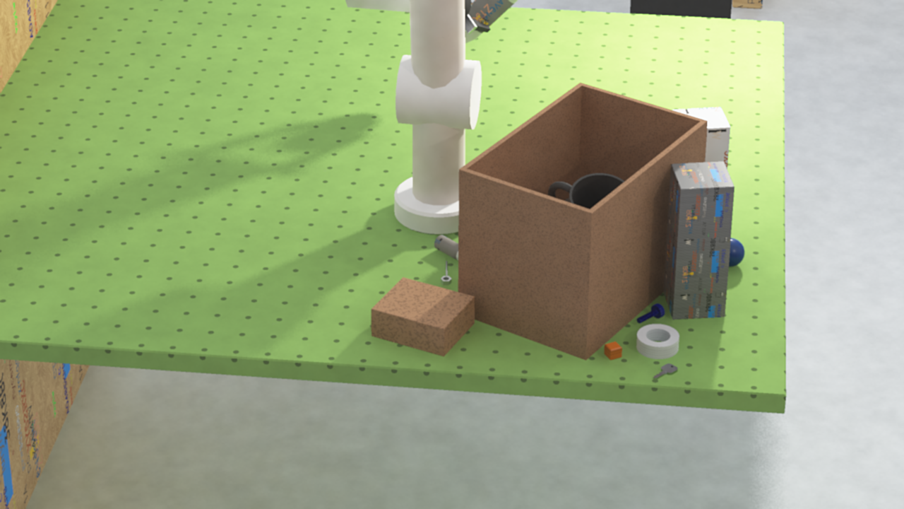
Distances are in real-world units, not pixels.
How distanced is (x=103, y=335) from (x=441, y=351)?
447mm

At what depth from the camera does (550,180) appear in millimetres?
3254

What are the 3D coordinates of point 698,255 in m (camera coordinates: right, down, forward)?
(0.323, 0.001, 3.098)

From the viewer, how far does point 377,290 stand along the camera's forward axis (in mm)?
3207

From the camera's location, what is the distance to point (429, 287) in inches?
123.31

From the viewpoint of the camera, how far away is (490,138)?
3.579 metres

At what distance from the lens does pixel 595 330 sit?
3058 millimetres

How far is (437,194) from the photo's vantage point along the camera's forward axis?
130.94 inches

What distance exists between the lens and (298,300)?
3183 millimetres

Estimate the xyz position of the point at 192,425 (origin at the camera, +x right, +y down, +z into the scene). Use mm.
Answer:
(-463, 304, 4210)

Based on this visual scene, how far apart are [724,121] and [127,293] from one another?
855 mm

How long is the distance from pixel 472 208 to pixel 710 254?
320mm

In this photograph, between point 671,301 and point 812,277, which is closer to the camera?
point 671,301

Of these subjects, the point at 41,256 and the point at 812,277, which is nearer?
the point at 41,256

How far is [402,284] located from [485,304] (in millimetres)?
114

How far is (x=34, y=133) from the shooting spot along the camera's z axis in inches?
141.29

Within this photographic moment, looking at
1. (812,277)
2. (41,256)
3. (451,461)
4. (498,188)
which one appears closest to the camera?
(498,188)

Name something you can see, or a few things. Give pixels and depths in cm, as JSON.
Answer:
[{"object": "box", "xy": [698, 240], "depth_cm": 308.5}]
